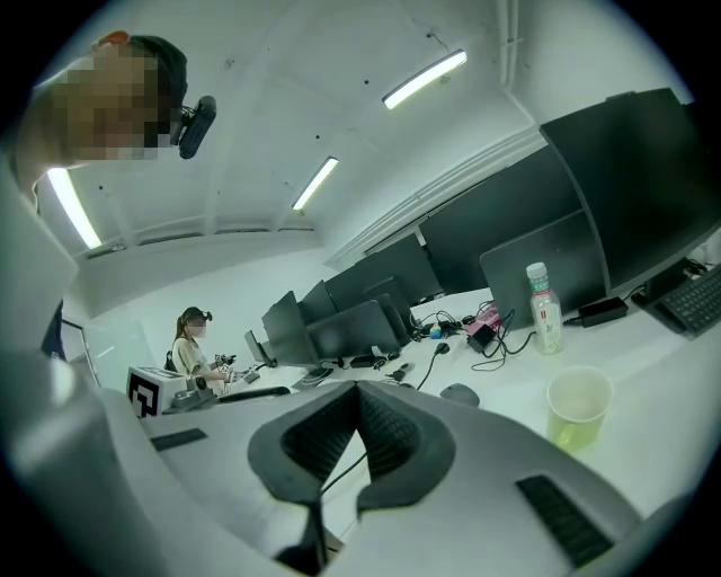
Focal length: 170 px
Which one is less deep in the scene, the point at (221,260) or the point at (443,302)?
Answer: The point at (443,302).
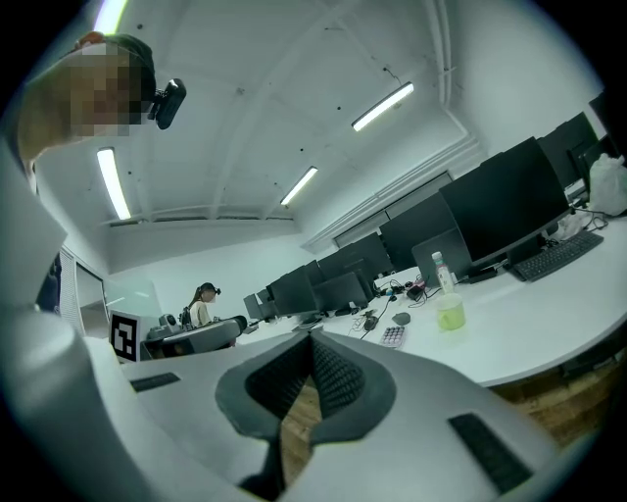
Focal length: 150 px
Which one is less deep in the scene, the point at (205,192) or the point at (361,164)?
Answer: The point at (205,192).
